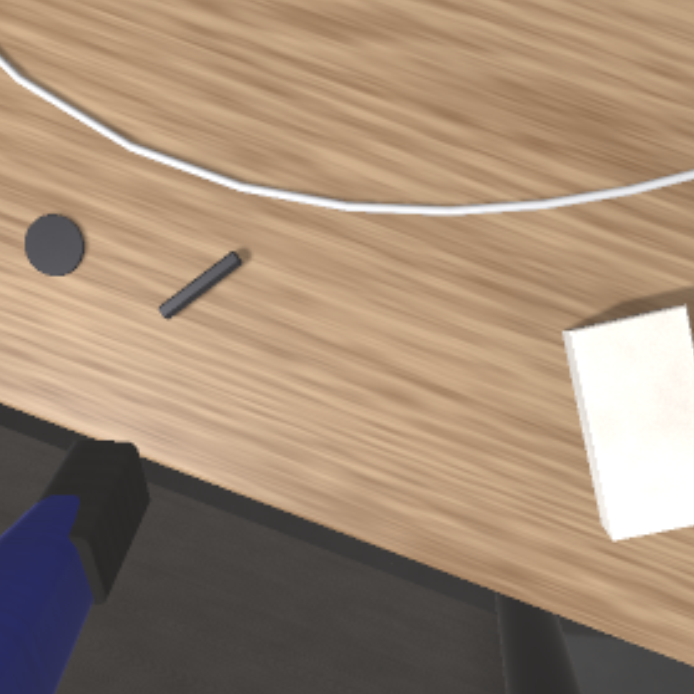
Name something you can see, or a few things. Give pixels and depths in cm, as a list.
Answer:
- coin (53, 245): 32.8 cm
- box (645, 424): 26.8 cm

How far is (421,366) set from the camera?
12.08 inches

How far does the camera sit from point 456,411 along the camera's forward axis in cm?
30.5

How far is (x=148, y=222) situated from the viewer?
12.74 inches

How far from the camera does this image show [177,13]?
32.0 centimetres

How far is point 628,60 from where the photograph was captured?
293mm

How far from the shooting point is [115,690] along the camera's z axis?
69.0 cm
